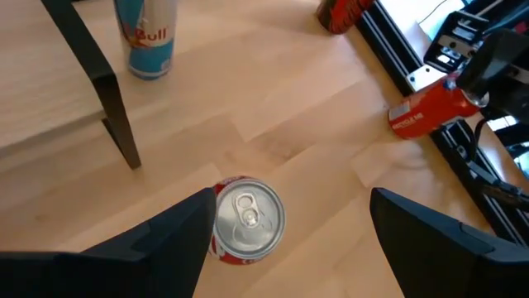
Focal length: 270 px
Q1. To aim at the silver-topped can seen at (250, 220), where should the TCP go, across and up or down? Use mm.
A1. left: 20mm, then down: 39mm

Q2. To aim at the red cola can seen at (441, 103), where should the TCP go, across and up or down? Use mm.
A2. right: 194mm, then up: 2mm

Q3. In the direction the gripper is pointing, how far off is the silver-topped can seen at (250, 220)? Use mm.
A3. about 42mm

Q4. What is the depth gap between the gripper fingertips and the red cola can seen at (441, 103), along the approach direction only? Use mm.
A4. about 216mm

